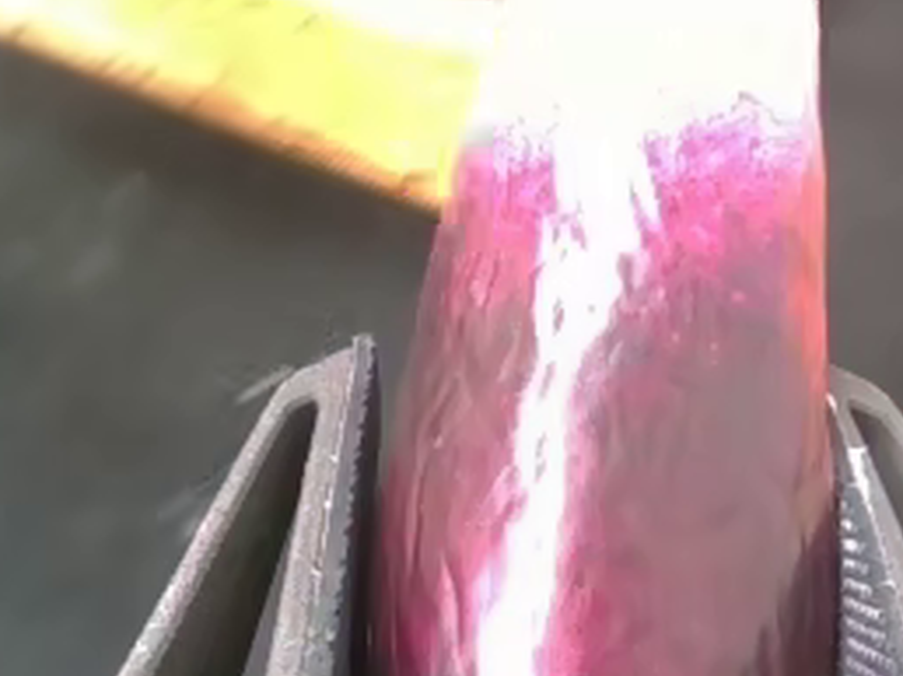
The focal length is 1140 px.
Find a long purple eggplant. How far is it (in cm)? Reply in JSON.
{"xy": [607, 534], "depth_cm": 9.3}
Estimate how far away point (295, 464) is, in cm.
11.1
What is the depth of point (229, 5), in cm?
26.2
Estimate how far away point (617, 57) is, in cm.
10.9
